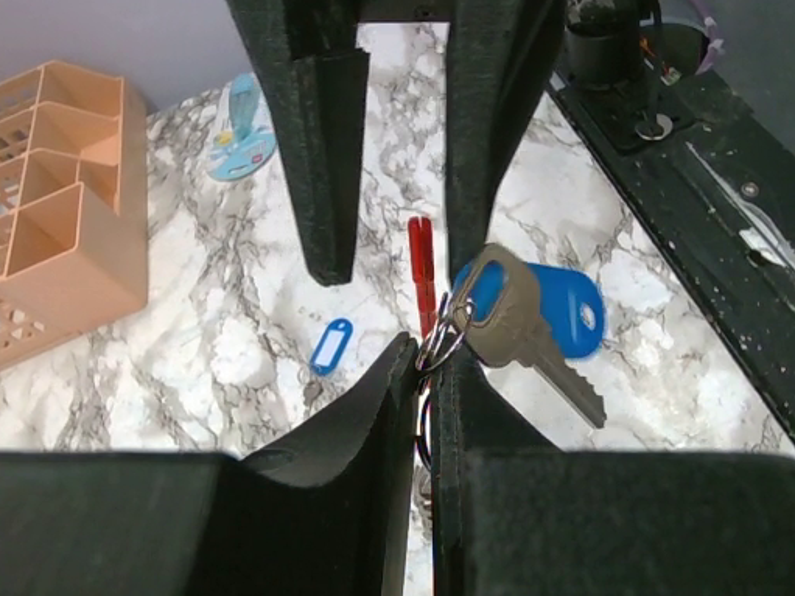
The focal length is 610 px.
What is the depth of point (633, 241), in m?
0.458
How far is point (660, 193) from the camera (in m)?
0.477
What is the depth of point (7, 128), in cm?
63.0
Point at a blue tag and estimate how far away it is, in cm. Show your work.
Location: (336, 335)
Opposite edges: (318, 374), (345, 319)
Size in pixels = sqrt((345 - 318)**2 + (374 - 319)**2) = 61 px
Physical size ~ 4.7 cm
Distance from the camera = focal length * physical size / size in pixels = 610 * 4.7 / 61 = 47.0 cm
